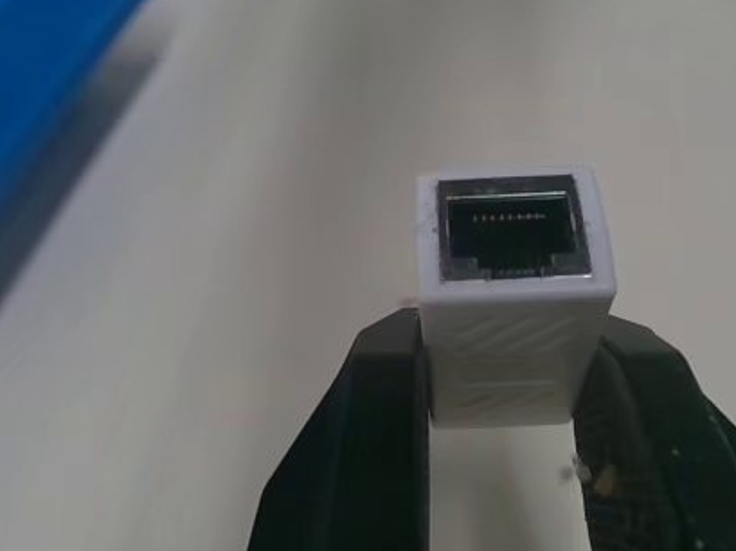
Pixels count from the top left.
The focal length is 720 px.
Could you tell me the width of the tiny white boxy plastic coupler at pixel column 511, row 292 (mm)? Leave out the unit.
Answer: 21
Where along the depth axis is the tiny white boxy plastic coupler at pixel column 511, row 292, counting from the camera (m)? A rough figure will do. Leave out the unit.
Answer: 0.07
